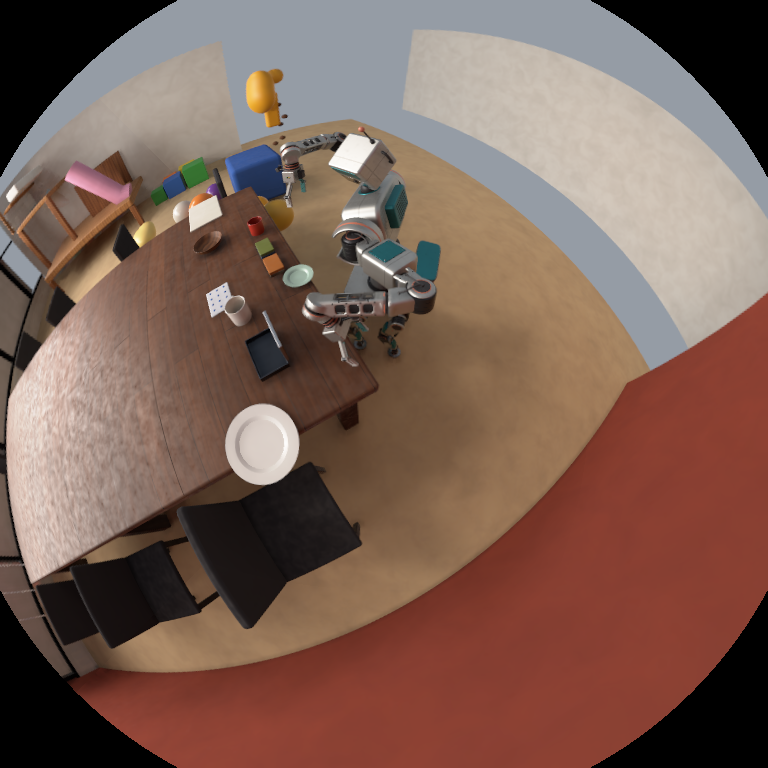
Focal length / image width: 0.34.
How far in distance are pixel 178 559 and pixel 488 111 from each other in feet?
30.368

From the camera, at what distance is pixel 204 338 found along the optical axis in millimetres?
1002

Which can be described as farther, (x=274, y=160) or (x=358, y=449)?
(x=274, y=160)

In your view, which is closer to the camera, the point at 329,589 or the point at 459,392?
the point at 329,589

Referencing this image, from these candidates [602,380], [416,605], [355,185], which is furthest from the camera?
[355,185]

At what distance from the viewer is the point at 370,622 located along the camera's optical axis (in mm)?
1268

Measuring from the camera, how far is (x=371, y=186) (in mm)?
823

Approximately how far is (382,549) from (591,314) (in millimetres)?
3271

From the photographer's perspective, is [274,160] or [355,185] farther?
[355,185]

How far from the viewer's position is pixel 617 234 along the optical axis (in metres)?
3.163

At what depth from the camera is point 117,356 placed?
92.5cm

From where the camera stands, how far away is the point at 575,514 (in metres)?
1.135

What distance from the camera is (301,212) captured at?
2526 millimetres

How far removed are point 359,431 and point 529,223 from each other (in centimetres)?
366.8

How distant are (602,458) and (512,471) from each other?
2.408ft

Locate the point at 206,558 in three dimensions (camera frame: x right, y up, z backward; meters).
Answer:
(-0.578, -0.568, -0.583)

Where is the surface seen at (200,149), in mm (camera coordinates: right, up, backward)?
(-3730, 4767, -2830)

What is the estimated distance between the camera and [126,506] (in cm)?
69.0

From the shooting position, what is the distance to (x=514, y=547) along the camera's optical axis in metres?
1.294

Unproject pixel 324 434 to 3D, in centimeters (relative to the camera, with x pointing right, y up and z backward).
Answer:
(-40.0, -33.9, -171.3)

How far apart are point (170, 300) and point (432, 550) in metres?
2.219

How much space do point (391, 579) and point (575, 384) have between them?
7.420 ft

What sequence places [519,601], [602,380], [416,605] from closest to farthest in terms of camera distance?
[519,601], [416,605], [602,380]
